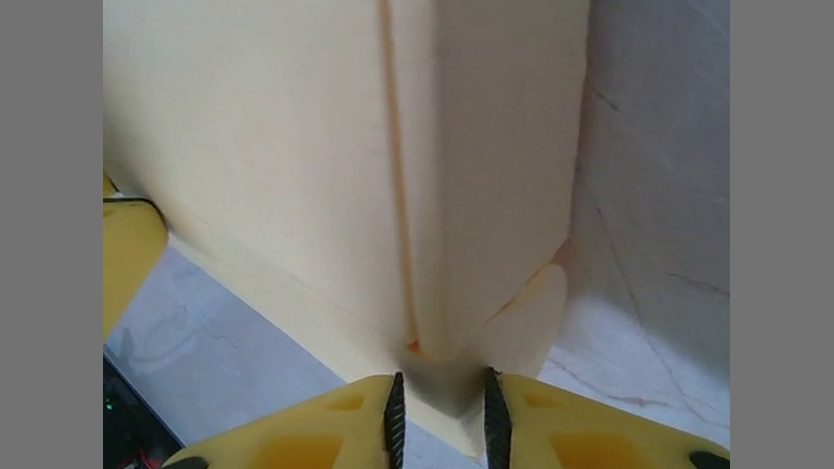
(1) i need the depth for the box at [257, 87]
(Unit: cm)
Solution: about 8.0 cm
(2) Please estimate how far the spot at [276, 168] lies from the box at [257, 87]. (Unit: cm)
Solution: about 1.5 cm
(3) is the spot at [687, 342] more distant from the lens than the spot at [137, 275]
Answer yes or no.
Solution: no
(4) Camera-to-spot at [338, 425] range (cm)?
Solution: about 7.3 cm
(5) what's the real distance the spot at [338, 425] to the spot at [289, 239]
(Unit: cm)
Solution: about 4.0 cm
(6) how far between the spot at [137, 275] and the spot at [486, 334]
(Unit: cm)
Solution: about 10.5 cm
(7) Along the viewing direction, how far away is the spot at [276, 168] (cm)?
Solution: about 8.9 cm
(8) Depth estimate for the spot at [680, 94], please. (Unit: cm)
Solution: about 7.9 cm
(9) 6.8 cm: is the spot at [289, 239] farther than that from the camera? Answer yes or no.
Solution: yes
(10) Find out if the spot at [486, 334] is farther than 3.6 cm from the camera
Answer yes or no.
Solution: yes
